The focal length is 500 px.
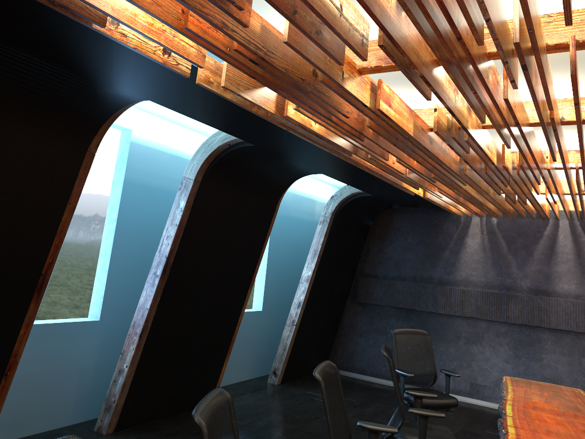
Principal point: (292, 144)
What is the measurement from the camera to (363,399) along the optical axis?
24.5ft

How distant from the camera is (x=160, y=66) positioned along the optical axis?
3.20 meters

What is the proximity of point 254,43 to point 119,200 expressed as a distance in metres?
4.11

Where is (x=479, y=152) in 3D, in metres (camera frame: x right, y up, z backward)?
(1.55, -0.07, -4.16)

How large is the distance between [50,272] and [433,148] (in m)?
3.39

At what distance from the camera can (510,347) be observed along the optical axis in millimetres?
7808

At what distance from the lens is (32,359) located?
4.98 metres

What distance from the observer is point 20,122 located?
3.68 metres

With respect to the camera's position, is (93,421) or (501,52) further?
(93,421)

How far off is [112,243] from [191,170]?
1.41 m

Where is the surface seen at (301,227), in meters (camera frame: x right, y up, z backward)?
(0.17, -1.60, -9.63)

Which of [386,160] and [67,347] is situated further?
[67,347]

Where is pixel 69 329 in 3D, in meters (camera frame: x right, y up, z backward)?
(-2.37, -1.97, -5.34)

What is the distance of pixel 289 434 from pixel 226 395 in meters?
3.61

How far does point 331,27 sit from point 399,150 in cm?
258

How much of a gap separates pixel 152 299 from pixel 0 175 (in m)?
2.21

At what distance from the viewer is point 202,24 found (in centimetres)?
239

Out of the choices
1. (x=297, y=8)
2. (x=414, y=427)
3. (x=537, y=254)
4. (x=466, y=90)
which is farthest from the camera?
(x=537, y=254)

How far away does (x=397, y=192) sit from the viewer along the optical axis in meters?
7.35

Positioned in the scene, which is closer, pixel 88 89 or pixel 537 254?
pixel 88 89

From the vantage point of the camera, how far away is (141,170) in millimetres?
6270

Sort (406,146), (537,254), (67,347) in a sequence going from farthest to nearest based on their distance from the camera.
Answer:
(537,254) > (67,347) > (406,146)

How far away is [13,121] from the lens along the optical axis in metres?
3.64
